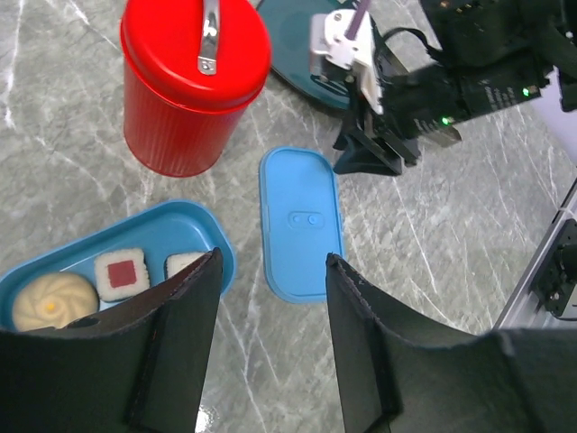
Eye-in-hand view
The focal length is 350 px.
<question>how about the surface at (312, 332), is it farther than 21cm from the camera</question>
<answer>yes</answer>
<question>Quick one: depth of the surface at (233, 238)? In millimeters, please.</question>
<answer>Depth: 385mm.</answer>
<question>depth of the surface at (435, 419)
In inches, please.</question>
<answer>Roughly 1.9in.</answer>
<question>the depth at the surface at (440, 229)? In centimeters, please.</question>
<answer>Somewhere near 51.5cm.</answer>
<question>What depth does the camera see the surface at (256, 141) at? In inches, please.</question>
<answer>Around 16.8in.</answer>
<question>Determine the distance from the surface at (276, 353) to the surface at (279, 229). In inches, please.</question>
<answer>Looks like 5.2in.</answer>
